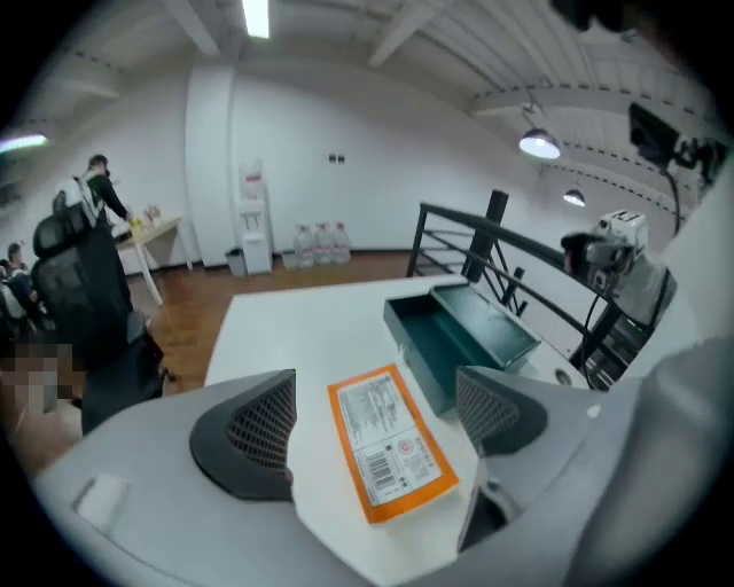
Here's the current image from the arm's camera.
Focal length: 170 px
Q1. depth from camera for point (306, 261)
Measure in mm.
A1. It's about 2000 millimetres away.

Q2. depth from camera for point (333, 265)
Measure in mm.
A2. It's about 2131 millimetres away.

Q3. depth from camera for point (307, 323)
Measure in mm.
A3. It's about 326 millimetres away.

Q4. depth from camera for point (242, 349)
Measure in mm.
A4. It's about 255 millimetres away.

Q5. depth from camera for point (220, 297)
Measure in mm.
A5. It's about 1322 millimetres away.

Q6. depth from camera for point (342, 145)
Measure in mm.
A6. It's about 1599 millimetres away.

